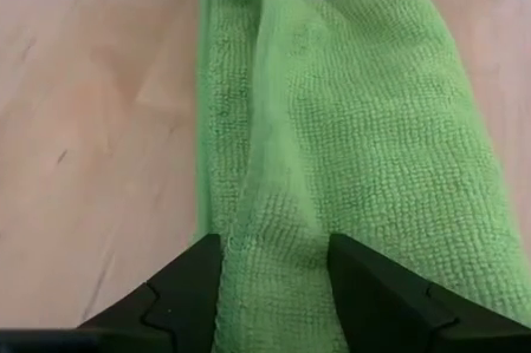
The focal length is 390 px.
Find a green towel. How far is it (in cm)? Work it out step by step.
Location: (345, 150)
Endpoints: (199, 186), (496, 163)
Apparent size = √((496 − 199)² + (186 − 163)²) = 298 px
Actual size ≈ 9.0 cm
Depth = focal length × actual size / apparent size = 390 × 9.0 / 298 = 11.8 cm
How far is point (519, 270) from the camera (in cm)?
9.3
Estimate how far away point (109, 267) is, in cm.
12.1
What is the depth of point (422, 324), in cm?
6.2
